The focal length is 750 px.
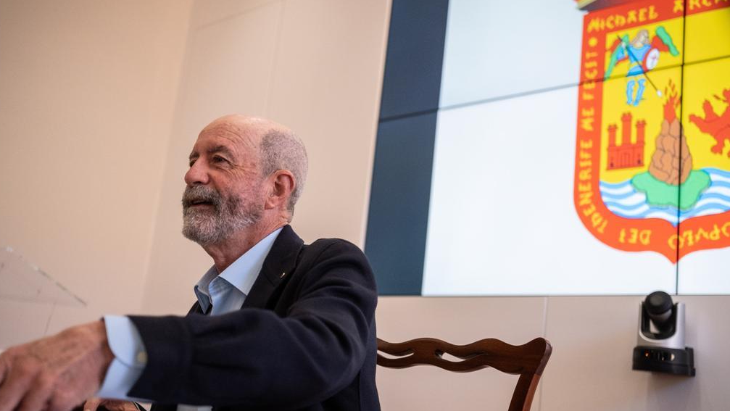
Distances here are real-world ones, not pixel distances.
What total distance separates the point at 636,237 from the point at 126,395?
2028 millimetres

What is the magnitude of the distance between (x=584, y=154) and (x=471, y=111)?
579mm

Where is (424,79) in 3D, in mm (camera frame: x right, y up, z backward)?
(264, 560, -3318)

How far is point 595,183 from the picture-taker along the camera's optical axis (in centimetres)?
262

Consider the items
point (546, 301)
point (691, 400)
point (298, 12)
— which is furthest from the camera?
point (298, 12)

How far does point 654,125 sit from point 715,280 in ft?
1.84

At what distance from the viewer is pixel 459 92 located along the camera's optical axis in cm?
317

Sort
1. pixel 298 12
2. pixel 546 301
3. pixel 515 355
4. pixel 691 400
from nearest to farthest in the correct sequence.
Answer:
1. pixel 515 355
2. pixel 691 400
3. pixel 546 301
4. pixel 298 12

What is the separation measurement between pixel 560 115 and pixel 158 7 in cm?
282

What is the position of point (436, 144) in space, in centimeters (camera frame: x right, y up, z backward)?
(31, 26, -318)

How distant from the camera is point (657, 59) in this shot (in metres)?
2.59

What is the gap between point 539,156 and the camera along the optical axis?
2.82 metres

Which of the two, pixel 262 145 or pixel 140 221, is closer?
pixel 262 145

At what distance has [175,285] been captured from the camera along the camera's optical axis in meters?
4.05

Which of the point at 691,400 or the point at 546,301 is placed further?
the point at 546,301

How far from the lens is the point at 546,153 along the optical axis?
110 inches

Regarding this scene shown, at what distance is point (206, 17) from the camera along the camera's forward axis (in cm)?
461

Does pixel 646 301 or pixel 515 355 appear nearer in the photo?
pixel 515 355

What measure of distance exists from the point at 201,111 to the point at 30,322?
1.46 metres

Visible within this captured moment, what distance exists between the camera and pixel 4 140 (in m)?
3.85

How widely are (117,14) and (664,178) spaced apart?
10.7 ft

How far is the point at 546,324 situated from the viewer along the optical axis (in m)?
2.55

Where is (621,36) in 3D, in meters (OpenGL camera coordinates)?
(0.94, 0.62, -2.71)
